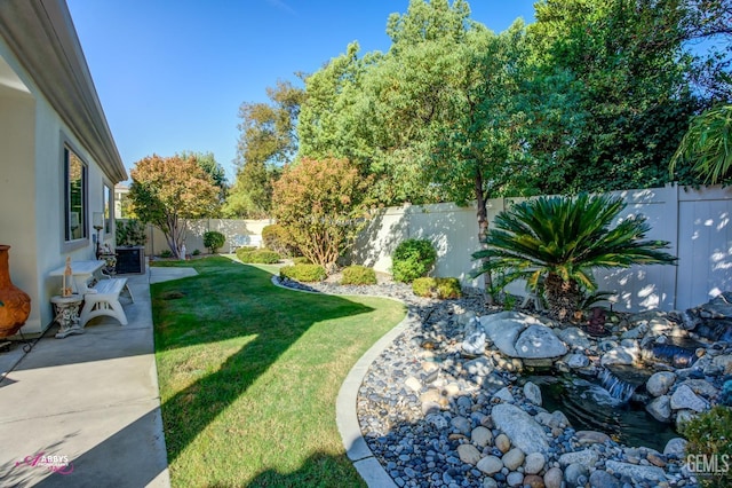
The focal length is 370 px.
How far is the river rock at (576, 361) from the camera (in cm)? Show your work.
Edges: (563, 361), (589, 359)
Real size ≈ 29.8 cm
Size in the image = √((589 - 563)² + (361 - 359)²) = 26 px
Distance from the camera = focal length · real size / size in the image = 370 · 29.8 / 26 = 424.1 cm
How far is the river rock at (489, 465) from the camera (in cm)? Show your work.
Edges: (476, 465), (503, 465)
Real size ≈ 18.9 cm
Size in the image = 503 - 476 = 27 px
Distance from the camera = focal length · real size / size in the image = 370 · 18.9 / 27 = 259.0 cm
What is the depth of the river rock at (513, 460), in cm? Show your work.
Edges: (504, 466), (523, 452)
Real size ≈ 16.7 cm
Size in the image = √((523 - 504)² + (466 - 452)²) = 24 px
Distance from the camera = focal length · real size / size in the image = 370 · 16.7 / 24 = 257.5 cm
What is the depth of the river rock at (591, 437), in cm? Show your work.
Edges: (575, 437), (610, 438)
Real size ≈ 26.8 cm
Size in the image = √((610 - 575)² + (438 - 437)²) = 35 px
Distance from the camera = focal length · real size / size in the image = 370 · 26.8 / 35 = 283.3 cm
